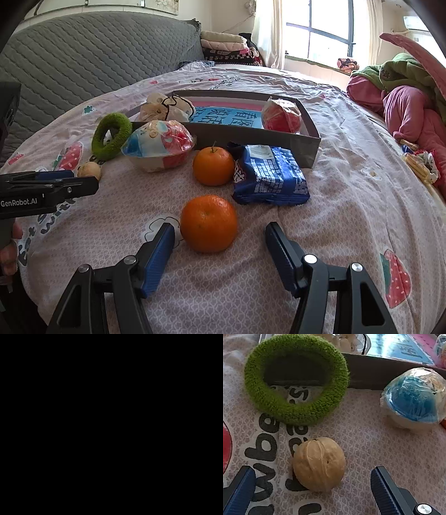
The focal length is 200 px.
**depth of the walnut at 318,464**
0.112 m

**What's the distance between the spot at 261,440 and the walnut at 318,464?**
0.047 m

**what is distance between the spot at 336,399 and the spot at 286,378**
0.055 m

